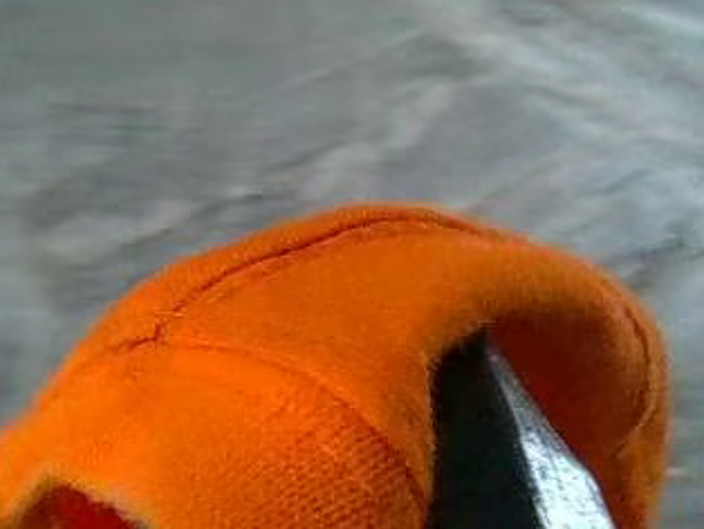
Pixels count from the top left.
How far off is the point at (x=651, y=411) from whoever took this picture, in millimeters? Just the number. 105
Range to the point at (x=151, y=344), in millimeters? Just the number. 69
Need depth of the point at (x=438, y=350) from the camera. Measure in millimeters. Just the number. 71
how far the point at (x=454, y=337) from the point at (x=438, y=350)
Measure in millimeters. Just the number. 3
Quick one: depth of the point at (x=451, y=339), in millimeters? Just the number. 73
